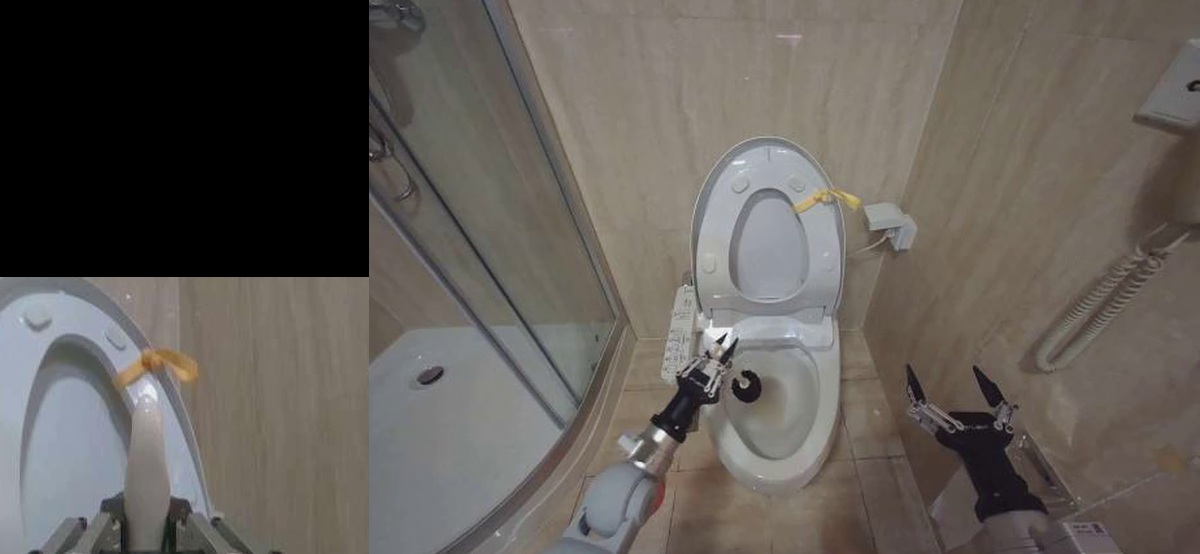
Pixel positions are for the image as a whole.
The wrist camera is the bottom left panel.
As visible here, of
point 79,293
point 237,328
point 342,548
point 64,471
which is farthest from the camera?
point 237,328

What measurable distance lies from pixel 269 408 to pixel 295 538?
21.9 centimetres

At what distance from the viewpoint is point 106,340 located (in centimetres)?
56.3

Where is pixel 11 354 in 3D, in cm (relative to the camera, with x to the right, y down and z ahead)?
(-23.0, -6.1, 44.4)

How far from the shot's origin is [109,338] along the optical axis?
563 millimetres

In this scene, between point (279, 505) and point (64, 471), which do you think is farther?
point (279, 505)

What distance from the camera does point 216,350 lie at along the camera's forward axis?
3.256 feet

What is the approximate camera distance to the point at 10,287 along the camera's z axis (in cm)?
49.7

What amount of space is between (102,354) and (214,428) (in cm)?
48.0

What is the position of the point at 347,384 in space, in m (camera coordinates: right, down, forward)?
(0.309, -0.045, 0.745)

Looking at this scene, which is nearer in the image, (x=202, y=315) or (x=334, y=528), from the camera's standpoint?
(x=334, y=528)

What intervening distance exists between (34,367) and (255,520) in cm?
58.6

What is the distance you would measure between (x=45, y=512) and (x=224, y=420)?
57.6 centimetres

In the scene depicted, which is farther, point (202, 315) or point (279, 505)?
point (202, 315)

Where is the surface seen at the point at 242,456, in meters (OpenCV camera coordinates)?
(0.133, 0.075, 0.904)

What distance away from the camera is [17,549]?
358 mm

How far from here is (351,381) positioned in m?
0.739

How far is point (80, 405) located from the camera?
1.764ft

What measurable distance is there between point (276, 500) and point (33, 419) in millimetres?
556

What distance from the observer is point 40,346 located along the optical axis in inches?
18.82

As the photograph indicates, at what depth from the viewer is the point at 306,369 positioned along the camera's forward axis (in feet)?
2.647

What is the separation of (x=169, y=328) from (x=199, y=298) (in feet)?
0.364

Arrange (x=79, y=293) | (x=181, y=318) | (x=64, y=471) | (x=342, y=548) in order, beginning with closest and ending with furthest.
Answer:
1. (x=64, y=471)
2. (x=79, y=293)
3. (x=342, y=548)
4. (x=181, y=318)
